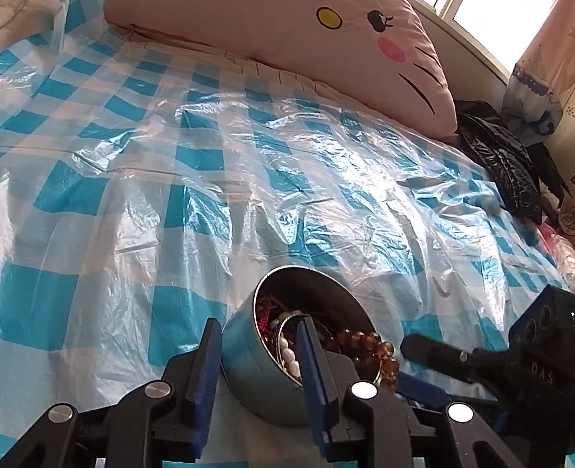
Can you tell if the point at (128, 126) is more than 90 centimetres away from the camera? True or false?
false
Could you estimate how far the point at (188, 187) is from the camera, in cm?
It's about 28.5 centimetres away.
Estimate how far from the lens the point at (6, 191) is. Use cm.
Roughly 17.8 centimetres.
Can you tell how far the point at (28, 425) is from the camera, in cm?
About 10.3 centimetres from the camera.
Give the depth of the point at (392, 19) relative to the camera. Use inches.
29.9 inches.
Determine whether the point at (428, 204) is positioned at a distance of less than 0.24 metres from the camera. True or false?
false
